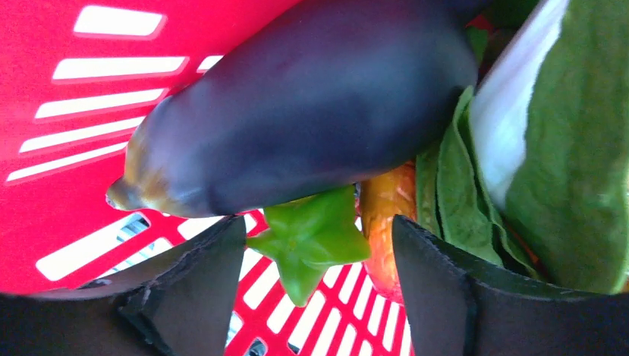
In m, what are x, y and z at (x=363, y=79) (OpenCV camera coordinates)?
(0.015, -0.030, 0.101)

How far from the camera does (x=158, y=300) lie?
0.06 m

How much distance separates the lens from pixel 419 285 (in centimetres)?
8.5

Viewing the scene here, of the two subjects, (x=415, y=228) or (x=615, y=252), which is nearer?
(x=615, y=252)

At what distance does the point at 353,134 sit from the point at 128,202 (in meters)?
0.09

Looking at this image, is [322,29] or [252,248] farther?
[252,248]

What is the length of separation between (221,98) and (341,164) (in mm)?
45

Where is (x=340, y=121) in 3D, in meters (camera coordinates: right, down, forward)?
(0.008, -0.018, 0.105)

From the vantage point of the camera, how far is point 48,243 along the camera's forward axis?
0.397ft

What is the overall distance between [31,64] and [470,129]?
12.4 centimetres

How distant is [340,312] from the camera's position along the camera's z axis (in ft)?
0.65

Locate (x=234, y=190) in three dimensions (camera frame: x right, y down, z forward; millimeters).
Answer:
(-27, 4, 114)

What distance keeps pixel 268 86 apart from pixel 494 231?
90 mm

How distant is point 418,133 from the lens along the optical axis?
11.4cm

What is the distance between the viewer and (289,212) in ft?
0.42

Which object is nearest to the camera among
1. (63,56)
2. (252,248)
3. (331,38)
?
(63,56)

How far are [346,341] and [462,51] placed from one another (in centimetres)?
16.3

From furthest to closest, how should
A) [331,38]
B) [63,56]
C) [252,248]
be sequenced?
[252,248] → [331,38] → [63,56]

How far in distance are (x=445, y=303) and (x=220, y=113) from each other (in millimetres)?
85

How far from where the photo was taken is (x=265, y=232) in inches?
5.27

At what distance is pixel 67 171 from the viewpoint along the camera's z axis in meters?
0.12

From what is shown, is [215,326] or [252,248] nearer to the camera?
[215,326]

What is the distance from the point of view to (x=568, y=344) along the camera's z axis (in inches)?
1.50
